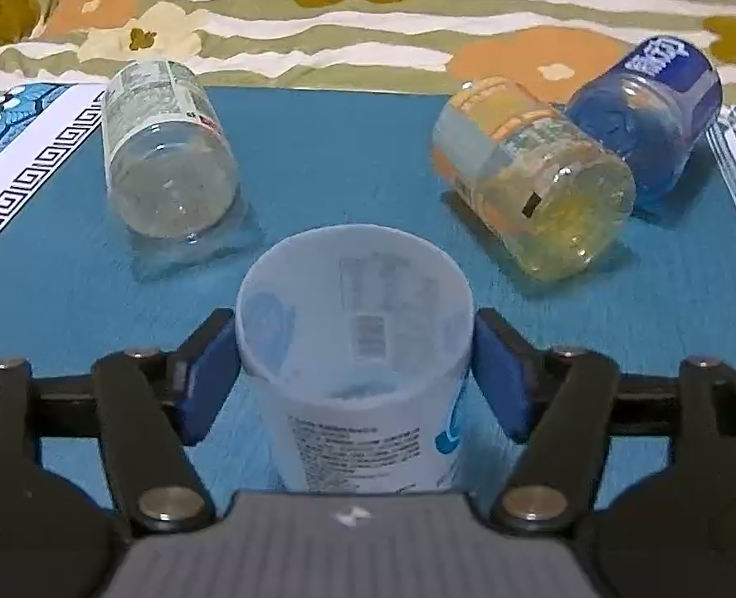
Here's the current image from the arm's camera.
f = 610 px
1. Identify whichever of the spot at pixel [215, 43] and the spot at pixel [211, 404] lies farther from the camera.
spot at pixel [215, 43]
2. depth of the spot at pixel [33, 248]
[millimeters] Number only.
296
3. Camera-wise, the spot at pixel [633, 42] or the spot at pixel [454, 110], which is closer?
spot at pixel [454, 110]
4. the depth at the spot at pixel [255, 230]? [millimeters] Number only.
298
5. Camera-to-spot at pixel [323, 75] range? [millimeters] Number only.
812
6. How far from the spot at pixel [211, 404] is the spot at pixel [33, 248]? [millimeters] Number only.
244
